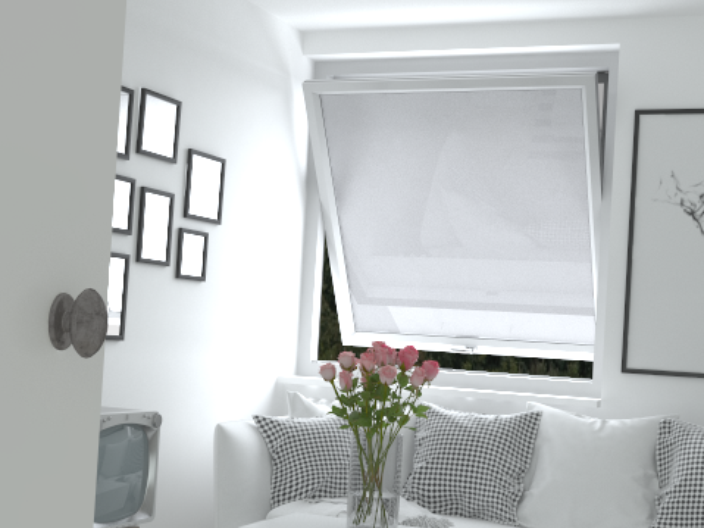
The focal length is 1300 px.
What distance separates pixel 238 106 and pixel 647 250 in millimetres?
1765

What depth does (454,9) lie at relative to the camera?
543 cm

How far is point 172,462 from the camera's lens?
4.96 meters

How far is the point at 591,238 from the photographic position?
224 inches

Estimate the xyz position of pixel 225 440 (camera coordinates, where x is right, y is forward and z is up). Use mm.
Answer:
(-472, 4835, -659)

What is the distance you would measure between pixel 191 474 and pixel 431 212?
166 centimetres

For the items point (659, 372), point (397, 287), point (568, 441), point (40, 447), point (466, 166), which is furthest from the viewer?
point (397, 287)

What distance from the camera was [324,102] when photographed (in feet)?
19.2

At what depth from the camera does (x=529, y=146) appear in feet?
18.4

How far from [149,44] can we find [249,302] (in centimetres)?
130

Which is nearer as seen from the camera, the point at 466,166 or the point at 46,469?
the point at 46,469

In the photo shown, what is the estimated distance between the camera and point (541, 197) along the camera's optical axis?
569 cm

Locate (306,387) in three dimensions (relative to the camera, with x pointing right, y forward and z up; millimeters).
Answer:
(-206, 5857, -556)

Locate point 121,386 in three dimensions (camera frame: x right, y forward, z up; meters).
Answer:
(-0.82, 4.60, -0.43)

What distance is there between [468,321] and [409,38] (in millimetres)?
1326

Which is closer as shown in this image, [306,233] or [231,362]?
[231,362]

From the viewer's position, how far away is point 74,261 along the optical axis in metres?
0.77

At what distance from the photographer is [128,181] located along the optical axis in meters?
4.58

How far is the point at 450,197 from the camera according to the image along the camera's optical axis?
585cm

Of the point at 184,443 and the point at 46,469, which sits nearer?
the point at 46,469

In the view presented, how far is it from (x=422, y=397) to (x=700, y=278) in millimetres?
1259

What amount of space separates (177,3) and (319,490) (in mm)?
1931

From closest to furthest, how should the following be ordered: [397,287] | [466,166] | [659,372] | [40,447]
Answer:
1. [40,447]
2. [659,372]
3. [466,166]
4. [397,287]
